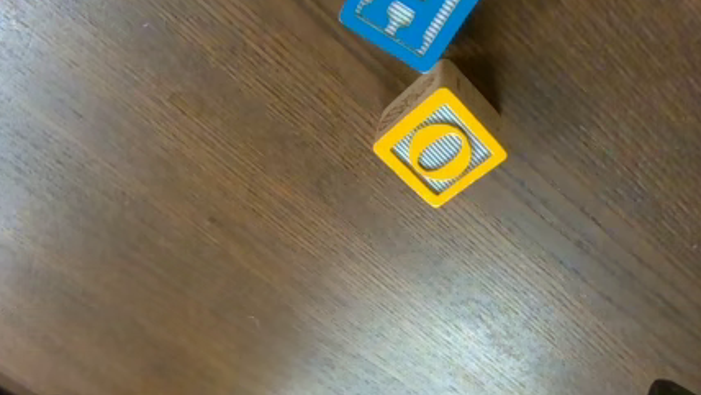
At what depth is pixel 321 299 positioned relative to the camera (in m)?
0.244

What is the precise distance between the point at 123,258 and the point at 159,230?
0.029m

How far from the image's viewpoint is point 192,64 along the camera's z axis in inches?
7.72

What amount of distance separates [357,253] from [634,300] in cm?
11.5

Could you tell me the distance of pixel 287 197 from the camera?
218mm

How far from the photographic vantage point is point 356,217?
21.8 cm

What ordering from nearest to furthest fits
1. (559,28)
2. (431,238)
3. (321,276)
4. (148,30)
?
(559,28)
(148,30)
(431,238)
(321,276)

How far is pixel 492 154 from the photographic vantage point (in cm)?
16.2

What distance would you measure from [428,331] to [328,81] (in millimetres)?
124

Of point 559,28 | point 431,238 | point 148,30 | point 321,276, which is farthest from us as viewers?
point 321,276

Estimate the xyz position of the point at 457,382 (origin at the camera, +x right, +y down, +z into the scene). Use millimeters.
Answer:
(53, 91, 257)

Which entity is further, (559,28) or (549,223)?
(549,223)

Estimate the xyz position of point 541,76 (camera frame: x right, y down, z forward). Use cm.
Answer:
(6.2, -3.9, 17.8)

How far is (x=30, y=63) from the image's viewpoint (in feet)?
0.678

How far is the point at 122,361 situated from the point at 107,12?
19.4cm

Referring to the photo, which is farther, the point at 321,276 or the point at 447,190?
the point at 321,276

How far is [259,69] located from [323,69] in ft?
0.076

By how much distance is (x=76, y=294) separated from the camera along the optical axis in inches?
10.66

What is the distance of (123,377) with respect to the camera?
0.993ft

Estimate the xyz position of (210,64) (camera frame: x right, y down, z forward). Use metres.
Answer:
(-0.051, -0.048, 0.195)

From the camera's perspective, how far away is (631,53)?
0.557ft

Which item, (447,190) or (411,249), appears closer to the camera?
(447,190)

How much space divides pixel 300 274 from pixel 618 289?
0.134m
